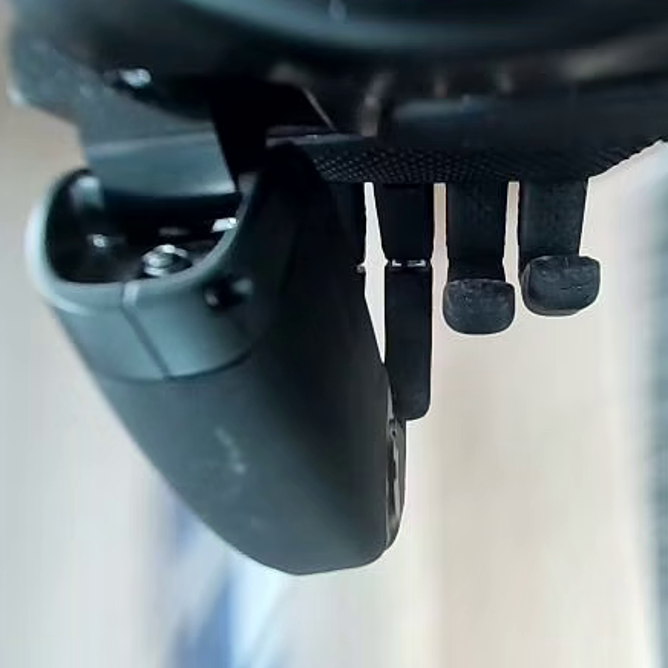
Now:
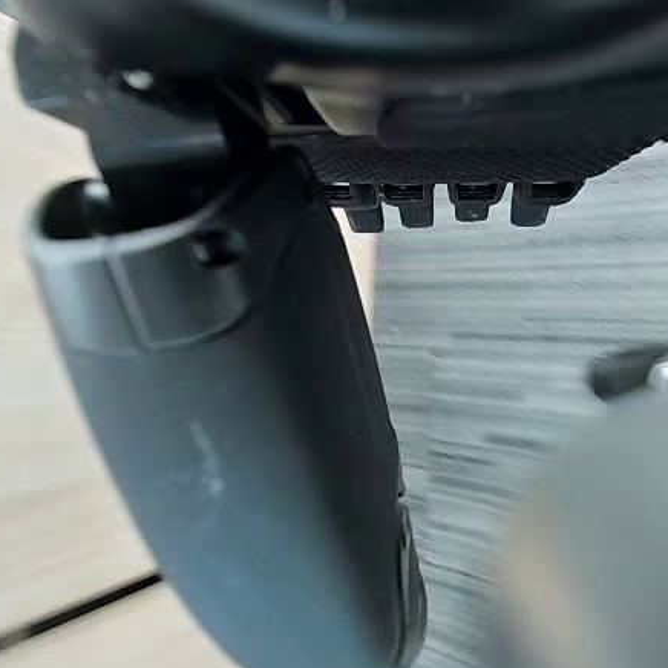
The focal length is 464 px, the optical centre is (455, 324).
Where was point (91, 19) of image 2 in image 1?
on the gripper
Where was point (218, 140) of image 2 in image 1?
on the gripper
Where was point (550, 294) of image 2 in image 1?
out of view
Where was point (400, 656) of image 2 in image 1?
on the gripper
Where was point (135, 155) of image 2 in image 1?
on the gripper
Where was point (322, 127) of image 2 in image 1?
on the gripper
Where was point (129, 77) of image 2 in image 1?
on the gripper
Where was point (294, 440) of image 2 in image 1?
on the gripper
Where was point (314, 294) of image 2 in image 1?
on the gripper
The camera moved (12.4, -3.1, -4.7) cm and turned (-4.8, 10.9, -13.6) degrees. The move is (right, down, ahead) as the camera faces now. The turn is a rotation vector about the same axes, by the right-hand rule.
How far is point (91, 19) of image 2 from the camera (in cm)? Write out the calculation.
In image 1: it moves with the camera, so can't triangulate
Estimated depth ~ 4.2 cm
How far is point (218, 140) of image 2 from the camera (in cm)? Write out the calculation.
In image 1: it moves with the camera, so can't triangulate
Estimated depth ~ 4.8 cm
